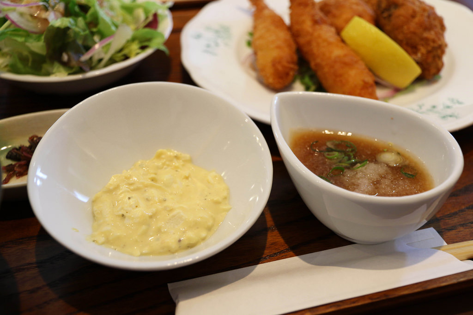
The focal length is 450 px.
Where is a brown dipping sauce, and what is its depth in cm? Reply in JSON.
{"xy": [360, 163], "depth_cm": 23.2}
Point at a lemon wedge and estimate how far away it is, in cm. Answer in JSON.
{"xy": [380, 53], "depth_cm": 32.4}
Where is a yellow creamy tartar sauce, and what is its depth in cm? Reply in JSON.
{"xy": [160, 206], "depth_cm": 21.0}
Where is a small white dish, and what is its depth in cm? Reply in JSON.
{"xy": [133, 140], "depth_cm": 24.4}
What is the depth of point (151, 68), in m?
0.34
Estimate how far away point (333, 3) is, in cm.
38.3
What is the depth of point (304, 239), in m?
0.22
